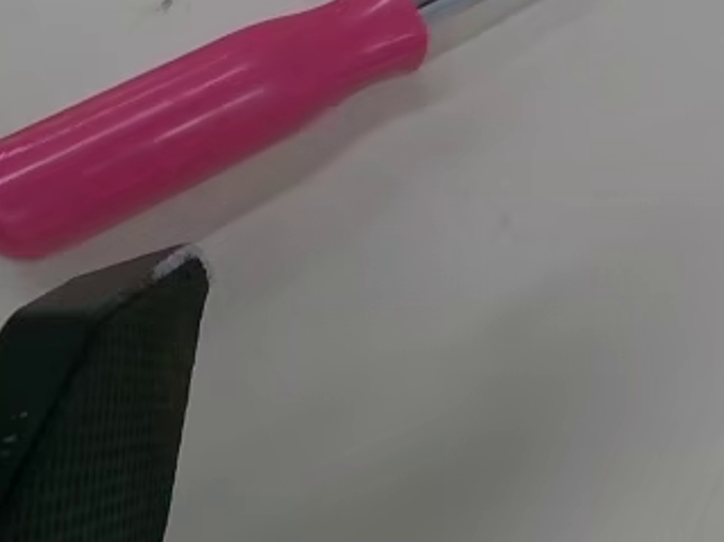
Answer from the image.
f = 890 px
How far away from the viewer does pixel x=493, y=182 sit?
17.1 centimetres
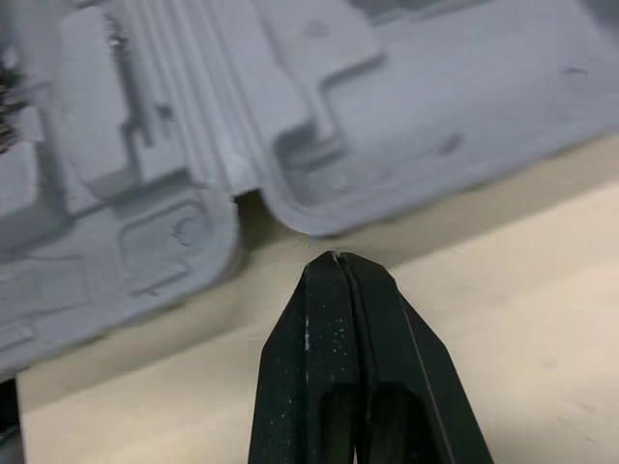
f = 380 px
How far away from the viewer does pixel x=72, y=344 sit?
9.1 centimetres
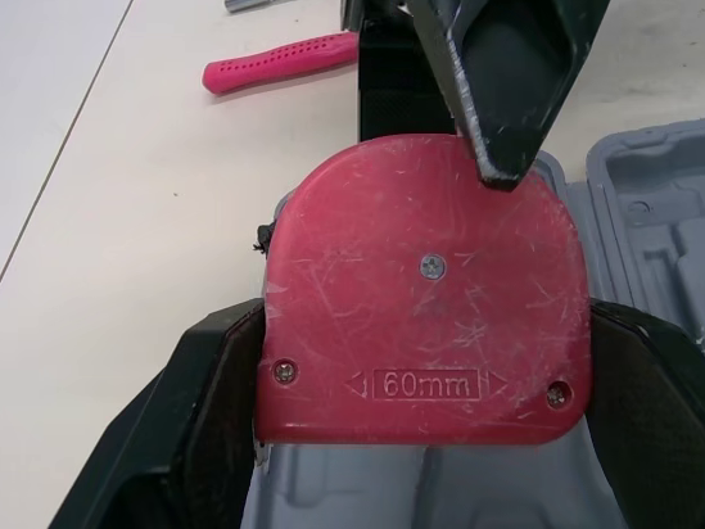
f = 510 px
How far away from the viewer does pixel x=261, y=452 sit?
9.0 centimetres
